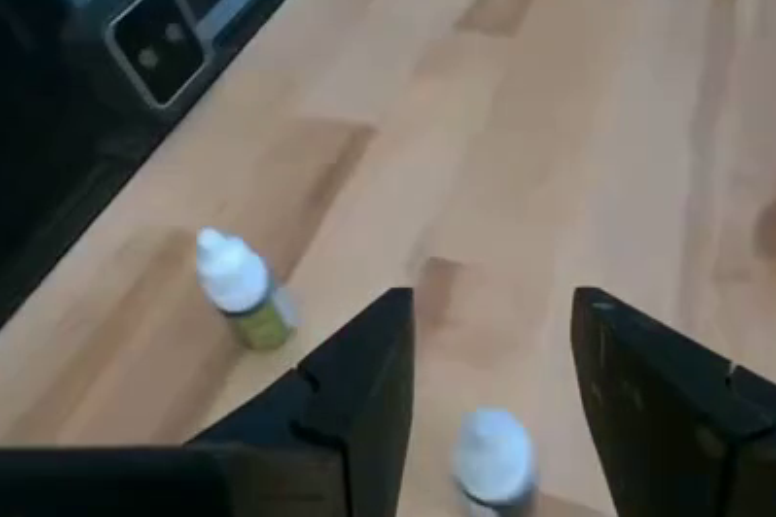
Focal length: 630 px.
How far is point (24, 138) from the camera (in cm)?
30.2
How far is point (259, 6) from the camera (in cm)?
34.7
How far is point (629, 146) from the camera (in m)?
0.24
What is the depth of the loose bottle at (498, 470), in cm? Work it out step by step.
Real size ≈ 1.9 cm
Endpoints: (452, 470), (535, 470)
Apparent size = 535 - 452 = 83 px
Distance from the camera = focal length × real size / apparent size = 630 × 1.9 / 83 = 14.4 cm
